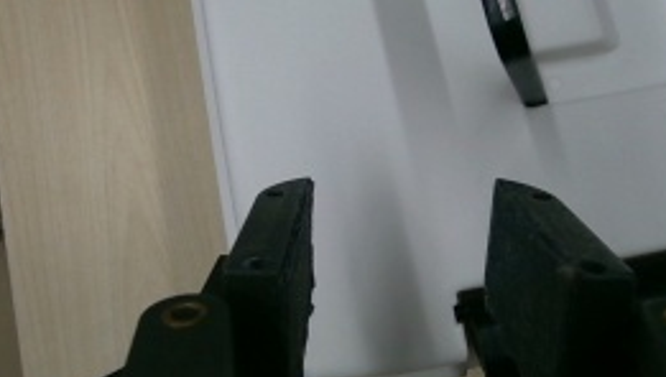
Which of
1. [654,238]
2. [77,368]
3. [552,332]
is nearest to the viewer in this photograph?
[552,332]

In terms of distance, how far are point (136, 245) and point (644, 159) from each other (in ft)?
0.787

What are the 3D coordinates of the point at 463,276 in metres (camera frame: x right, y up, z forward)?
(0.033, -0.022, 0.141)

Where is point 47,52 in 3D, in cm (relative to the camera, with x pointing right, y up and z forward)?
(-16.2, 7.8, 31.6)

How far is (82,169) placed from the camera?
302 millimetres

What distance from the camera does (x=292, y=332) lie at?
0.262 ft

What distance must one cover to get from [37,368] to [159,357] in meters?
0.266

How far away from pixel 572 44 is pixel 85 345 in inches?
10.30

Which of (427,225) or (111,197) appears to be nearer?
(427,225)

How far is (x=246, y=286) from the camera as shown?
73mm

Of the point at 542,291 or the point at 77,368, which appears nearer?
the point at 542,291

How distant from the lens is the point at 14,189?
0.301 m

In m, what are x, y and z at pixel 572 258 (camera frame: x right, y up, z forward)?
(0.031, -0.009, 0.072)

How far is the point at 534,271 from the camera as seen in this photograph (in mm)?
80

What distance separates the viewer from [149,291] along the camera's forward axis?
0.943ft

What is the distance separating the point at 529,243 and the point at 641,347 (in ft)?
0.068

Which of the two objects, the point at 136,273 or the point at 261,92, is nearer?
the point at 261,92

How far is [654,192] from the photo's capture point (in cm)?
14.3

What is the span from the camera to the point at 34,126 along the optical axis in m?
0.307

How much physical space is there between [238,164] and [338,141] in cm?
2.8

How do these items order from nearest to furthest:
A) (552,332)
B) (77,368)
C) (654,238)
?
(552,332) < (654,238) < (77,368)

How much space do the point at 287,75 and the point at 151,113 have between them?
6.87 inches

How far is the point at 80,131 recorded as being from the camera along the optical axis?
306 millimetres
